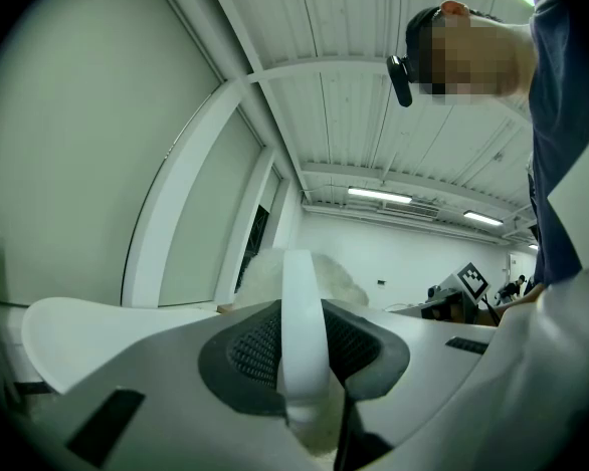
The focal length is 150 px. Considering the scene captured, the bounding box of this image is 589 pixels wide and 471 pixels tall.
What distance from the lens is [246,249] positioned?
2336 mm

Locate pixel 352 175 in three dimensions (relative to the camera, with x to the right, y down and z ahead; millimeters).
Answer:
(931, -969, 2236)

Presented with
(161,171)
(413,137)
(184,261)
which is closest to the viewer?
(161,171)

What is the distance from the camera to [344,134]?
1707 millimetres

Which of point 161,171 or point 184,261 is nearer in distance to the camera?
point 161,171

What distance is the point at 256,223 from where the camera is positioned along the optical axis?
2.485 meters

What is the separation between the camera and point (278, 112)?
1.388 m

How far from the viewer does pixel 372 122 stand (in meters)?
1.395

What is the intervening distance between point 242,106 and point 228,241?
4.933ft

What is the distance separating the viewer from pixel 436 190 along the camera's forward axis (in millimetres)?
1840

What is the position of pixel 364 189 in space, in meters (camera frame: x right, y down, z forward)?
(1.200, -0.790, 2.388)

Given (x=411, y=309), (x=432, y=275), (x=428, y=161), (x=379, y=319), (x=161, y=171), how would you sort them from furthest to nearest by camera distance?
(x=432, y=275), (x=428, y=161), (x=161, y=171), (x=411, y=309), (x=379, y=319)

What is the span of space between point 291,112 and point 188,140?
1344 mm

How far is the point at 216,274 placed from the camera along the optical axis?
1589mm

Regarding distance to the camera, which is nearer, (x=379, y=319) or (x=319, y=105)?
(x=379, y=319)

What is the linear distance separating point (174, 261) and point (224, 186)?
860 millimetres

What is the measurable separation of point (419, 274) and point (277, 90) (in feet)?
14.498

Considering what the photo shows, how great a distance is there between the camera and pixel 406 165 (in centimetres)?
184.9

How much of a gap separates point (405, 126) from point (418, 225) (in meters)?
2.490

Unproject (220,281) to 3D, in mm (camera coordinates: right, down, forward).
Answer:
(-837, 531, 1599)

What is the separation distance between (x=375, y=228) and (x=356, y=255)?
0.839 meters

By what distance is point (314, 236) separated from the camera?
12.355 ft

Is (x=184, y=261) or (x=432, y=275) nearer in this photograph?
(x=184, y=261)
